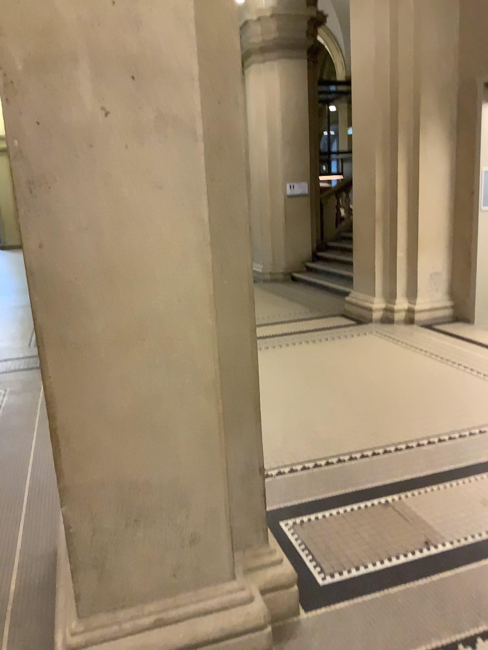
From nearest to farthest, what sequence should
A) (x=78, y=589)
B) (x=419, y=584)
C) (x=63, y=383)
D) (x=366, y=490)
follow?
(x=63, y=383) < (x=78, y=589) < (x=419, y=584) < (x=366, y=490)

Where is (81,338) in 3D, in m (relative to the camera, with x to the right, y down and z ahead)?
(-0.48, 0.06, 1.60)

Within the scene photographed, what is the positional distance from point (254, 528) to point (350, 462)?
1321 mm

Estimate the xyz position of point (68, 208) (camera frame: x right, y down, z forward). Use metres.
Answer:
(-0.49, -0.31, 1.52)

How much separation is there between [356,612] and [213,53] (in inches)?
81.9

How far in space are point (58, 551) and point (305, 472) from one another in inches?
66.1

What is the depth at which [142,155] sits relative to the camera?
5.09ft

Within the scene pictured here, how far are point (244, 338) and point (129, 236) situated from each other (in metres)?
0.55

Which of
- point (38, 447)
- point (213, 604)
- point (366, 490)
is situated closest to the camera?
point (213, 604)

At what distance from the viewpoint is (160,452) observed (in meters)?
1.75

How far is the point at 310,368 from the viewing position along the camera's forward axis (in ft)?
16.3

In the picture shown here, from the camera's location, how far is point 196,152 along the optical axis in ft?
5.23

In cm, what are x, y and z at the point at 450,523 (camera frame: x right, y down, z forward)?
(100, 99, 262)

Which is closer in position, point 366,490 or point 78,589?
point 78,589

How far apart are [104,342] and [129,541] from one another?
0.67m

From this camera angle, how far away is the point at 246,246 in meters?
1.86

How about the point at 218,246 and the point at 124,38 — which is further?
the point at 218,246

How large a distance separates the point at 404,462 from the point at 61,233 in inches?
99.7

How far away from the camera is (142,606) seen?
1.81 metres

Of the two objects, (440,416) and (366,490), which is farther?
(440,416)

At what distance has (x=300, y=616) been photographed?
2.07 metres

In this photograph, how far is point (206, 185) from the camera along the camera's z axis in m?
1.74

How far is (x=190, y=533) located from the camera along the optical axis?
1838 mm
